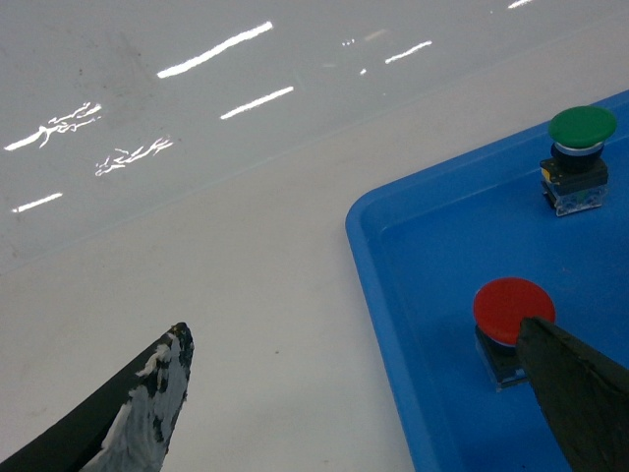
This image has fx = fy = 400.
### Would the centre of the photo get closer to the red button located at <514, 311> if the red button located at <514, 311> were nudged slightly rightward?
no

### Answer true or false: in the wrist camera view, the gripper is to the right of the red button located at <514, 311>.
false

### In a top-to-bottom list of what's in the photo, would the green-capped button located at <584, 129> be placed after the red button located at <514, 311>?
no

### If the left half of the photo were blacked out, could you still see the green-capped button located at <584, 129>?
yes

